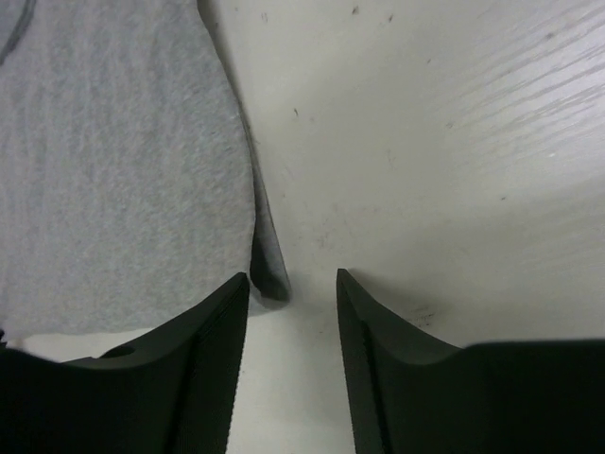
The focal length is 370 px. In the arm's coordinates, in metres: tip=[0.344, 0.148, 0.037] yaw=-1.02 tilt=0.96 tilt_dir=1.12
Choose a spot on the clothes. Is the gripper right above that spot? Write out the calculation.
Clothes: pixel (113, 171)
Where the gripper would land: (313, 271)
Offset right in the image ~ -0.158 m
Offset up in the image ~ 0.050 m
Image right, in the arm's axes = (cos(yaw), sin(yaw)) = (cos(-1.02), sin(-1.02)) = (0.523, -0.852)
Image up, in the arm's axes = (-sin(yaw), cos(yaw)) = (0.852, 0.523)
Move = offset right * image right + offset up * image up = -0.158 * (0.523, -0.852) + 0.050 * (0.852, 0.523) = (-0.040, 0.161) m
Goal = tip + move = (0.344, 0.148) + (-0.040, 0.161) = (0.304, 0.309) m
Length of the move = sqrt((-0.040)**2 + 0.161**2) = 0.166 m
Lined up (within 0.02 m)? 0.166 >= 0.02, so no
